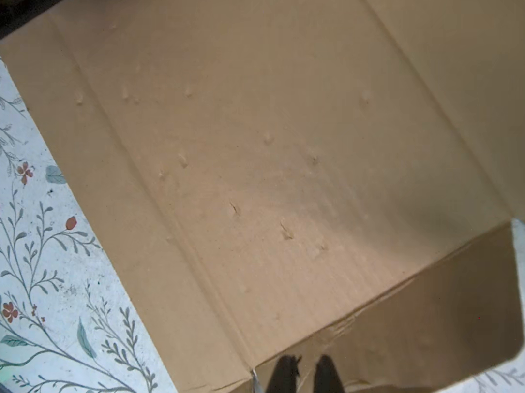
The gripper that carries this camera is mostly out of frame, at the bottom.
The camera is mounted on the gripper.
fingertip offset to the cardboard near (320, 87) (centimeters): right: 1.0, then up: 5.5, then forward: 10.9
